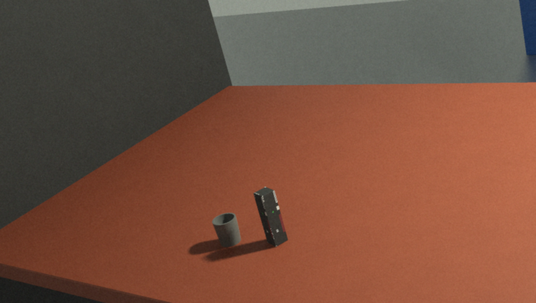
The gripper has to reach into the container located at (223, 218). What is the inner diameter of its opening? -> ~3.1 centimeters.
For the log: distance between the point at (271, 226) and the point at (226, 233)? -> ~7.6 centimeters.
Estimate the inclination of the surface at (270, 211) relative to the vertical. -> ~0°.
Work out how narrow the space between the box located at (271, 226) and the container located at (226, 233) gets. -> ~4.6 centimeters.
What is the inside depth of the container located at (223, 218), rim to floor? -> ~3.5 centimeters.
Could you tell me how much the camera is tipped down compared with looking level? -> ~22°.
